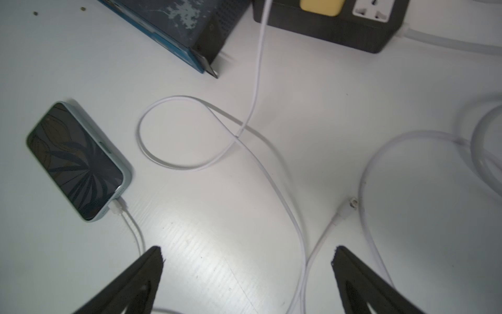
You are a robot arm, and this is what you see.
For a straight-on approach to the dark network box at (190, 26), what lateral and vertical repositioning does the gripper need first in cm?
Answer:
6.0 to the left, 11.7 up
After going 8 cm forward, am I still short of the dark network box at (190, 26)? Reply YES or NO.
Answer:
YES
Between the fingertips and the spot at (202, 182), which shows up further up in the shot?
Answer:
the spot at (202, 182)
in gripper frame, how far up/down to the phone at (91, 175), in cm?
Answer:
3.0 down
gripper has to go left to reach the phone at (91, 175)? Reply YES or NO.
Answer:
YES
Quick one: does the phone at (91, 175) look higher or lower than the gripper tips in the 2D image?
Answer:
higher
